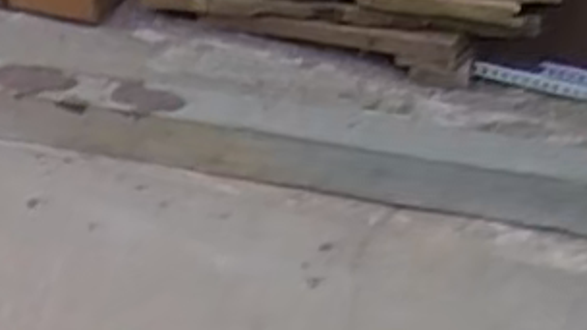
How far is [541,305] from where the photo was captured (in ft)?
4.560

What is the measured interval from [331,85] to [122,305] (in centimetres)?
51.2

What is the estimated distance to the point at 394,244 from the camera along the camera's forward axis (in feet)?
4.819

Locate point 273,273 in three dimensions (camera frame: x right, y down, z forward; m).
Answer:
(-0.026, 0.141, 1.464)

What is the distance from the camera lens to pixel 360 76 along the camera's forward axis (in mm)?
1792

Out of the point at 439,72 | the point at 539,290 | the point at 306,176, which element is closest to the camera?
the point at 539,290

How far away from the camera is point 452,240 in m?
1.492

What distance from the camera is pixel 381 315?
1.421 meters

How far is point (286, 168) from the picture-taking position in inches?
61.71

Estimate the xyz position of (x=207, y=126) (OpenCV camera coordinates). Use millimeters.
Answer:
(-119, -54, 1557)

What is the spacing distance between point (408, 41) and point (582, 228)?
1.447 ft

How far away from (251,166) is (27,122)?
357 millimetres

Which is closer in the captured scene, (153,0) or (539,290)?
(539,290)

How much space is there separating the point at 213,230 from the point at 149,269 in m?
0.108

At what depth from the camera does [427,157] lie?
4.859 feet

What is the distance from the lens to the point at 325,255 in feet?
4.827

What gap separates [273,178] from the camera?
1577 mm

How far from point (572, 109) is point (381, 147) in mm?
390

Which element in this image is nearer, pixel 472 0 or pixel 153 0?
pixel 472 0

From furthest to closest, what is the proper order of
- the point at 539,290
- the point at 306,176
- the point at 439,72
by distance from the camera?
1. the point at 439,72
2. the point at 306,176
3. the point at 539,290

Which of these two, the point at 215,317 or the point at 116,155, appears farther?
the point at 116,155

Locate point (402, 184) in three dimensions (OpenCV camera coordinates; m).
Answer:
(0.147, 0.026, 1.512)

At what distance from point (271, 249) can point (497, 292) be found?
29.7cm
